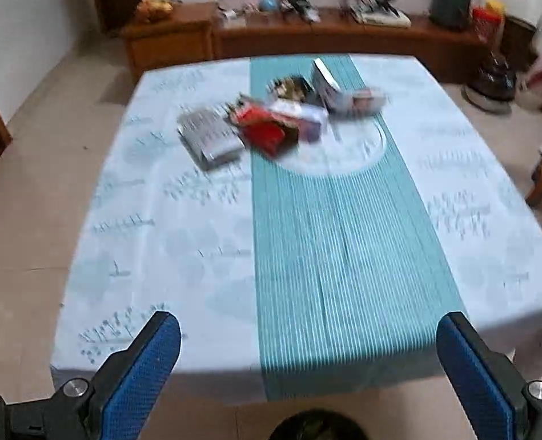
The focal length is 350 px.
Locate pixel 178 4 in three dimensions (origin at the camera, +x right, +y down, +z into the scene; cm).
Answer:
(-52.6, -115.8, 159.9)

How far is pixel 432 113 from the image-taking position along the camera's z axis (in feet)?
1.932

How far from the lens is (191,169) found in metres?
0.508

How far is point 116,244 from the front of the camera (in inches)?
16.71

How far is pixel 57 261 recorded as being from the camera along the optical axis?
1.222 m

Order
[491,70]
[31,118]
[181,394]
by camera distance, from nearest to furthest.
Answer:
[181,394], [491,70], [31,118]

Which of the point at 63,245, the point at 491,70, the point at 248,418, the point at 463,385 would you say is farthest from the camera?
the point at 491,70

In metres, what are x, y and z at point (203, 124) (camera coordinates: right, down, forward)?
(-0.110, -0.152, 0.543)

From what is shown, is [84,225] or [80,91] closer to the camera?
[84,225]

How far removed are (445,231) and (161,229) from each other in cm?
36.5

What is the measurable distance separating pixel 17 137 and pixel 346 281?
2.413 meters

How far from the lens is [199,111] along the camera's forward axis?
22.34 inches

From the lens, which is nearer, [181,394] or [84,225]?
[181,394]

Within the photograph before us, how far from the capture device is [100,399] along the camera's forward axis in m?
0.074

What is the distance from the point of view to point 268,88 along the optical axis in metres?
0.590

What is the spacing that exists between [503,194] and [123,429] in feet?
1.808

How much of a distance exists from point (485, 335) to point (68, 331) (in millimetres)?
484

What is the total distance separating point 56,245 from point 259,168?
3.883 ft

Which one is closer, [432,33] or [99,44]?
[432,33]

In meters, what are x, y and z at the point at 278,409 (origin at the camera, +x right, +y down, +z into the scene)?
(0.011, 0.519, 0.867)

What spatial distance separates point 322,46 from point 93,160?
54.04 inches

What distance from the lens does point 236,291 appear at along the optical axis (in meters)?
0.377

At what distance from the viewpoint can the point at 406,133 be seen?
549mm
